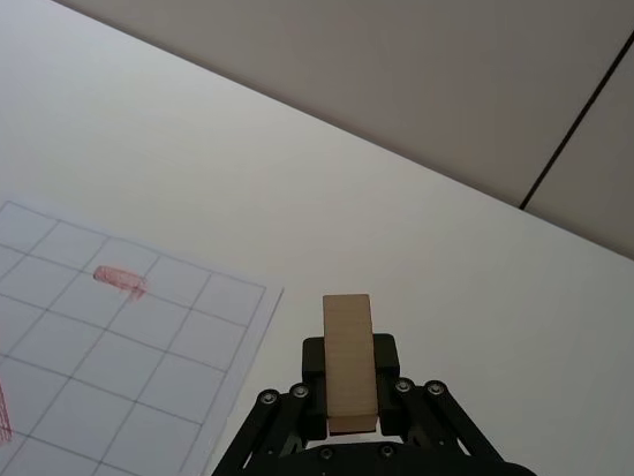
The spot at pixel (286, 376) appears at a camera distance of 28 cm.
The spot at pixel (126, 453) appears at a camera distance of 24 cm.
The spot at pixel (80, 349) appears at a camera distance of 27 cm.
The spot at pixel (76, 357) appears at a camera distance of 27 cm.
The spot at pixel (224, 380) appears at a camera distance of 27 cm.
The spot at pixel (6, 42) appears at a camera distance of 45 cm.
